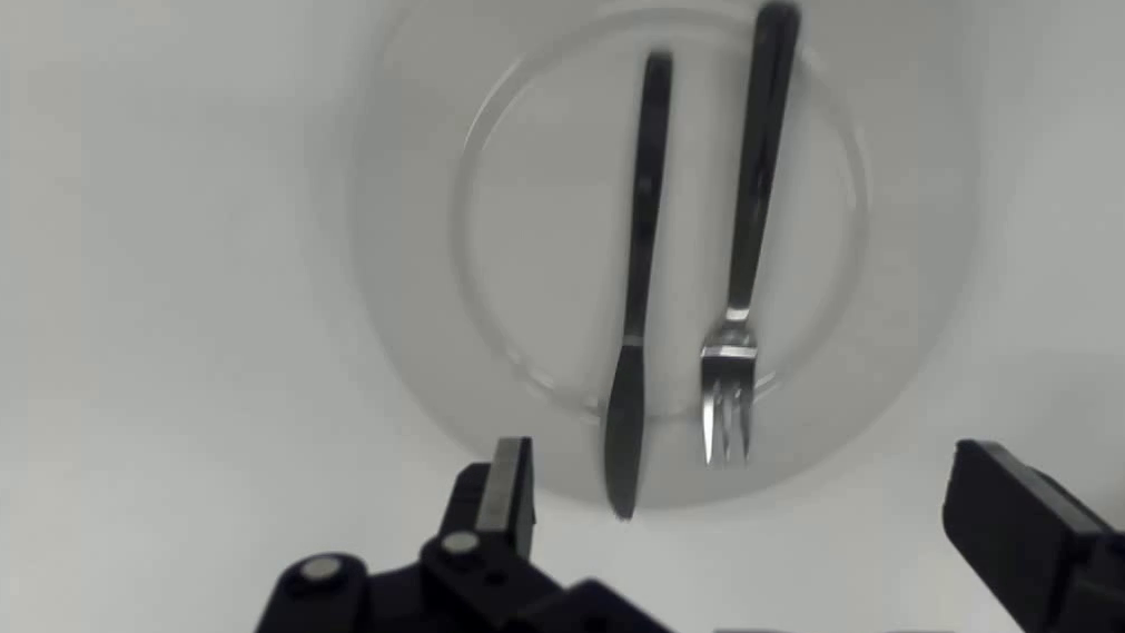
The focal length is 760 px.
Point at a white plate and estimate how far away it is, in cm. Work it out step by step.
Pixel: (407, 250)
Edge pixels: (354, 250), (973, 243)
Size in pixels = √((973 - 354)² + (250 - 243)²) = 619 px
True size ≈ 25.9 cm
Depth = focal length · true size / size in pixels = 760 · 25.9 / 619 = 31.8 cm
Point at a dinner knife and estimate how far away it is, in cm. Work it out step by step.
Pixel: (643, 234)
Edge pixels: (617, 515), (654, 51)
Size in pixels = √((654 - 617)² + (515 - 51)²) = 465 px
True size ≈ 21.3 cm
Depth = focal length · true size / size in pixels = 760 · 21.3 / 465 = 34.8 cm
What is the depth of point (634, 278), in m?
0.34
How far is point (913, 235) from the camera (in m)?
0.32
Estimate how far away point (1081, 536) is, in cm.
11.7
